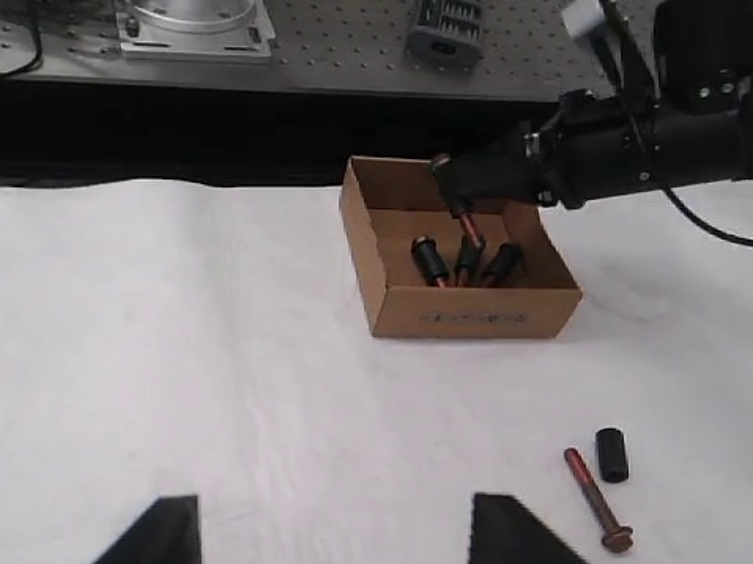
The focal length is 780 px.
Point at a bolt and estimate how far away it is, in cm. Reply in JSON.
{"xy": [618, 536], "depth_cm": 48.9}
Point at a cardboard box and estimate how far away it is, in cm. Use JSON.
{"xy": [391, 204], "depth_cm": 67.1}
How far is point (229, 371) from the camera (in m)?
0.538
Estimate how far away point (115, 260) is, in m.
0.584
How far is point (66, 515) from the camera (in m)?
0.453
